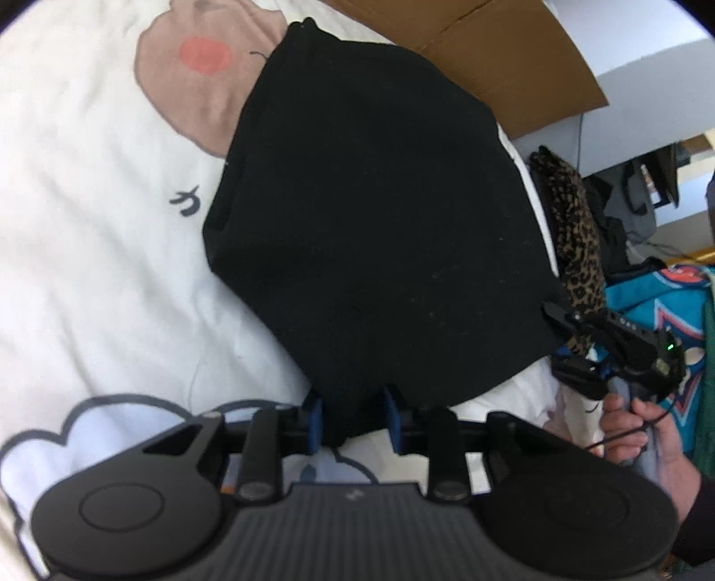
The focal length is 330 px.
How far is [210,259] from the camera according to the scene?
0.455ft

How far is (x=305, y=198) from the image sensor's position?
0.170 m

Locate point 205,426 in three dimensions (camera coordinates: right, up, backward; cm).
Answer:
(-4.3, -3.3, -8.3)

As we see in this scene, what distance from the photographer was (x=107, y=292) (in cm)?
11.0

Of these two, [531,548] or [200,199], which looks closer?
[531,548]

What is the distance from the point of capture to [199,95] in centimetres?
15.7

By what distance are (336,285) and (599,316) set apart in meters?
0.266

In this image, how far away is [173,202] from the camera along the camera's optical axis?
5.37 inches

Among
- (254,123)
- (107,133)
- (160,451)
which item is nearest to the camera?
(160,451)

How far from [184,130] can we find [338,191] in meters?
0.100

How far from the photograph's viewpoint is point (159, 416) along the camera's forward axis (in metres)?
0.112

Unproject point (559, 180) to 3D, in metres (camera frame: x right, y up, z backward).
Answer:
(0.317, 0.204, -0.410)

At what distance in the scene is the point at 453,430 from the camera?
8.5 centimetres

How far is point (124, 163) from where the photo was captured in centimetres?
12.1

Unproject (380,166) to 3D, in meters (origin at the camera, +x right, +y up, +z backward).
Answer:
(0.017, 0.098, -0.205)

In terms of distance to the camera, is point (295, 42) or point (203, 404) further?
point (295, 42)

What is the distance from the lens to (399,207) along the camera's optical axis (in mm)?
202

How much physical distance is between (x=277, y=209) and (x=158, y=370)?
9.7 centimetres

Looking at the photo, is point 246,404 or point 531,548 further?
point 246,404

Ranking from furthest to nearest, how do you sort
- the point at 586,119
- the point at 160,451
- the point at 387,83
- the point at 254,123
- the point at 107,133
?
1. the point at 586,119
2. the point at 387,83
3. the point at 254,123
4. the point at 107,133
5. the point at 160,451

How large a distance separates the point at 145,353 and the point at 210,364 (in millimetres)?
30

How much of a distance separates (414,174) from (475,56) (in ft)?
0.968

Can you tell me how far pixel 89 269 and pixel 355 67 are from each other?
0.826 ft
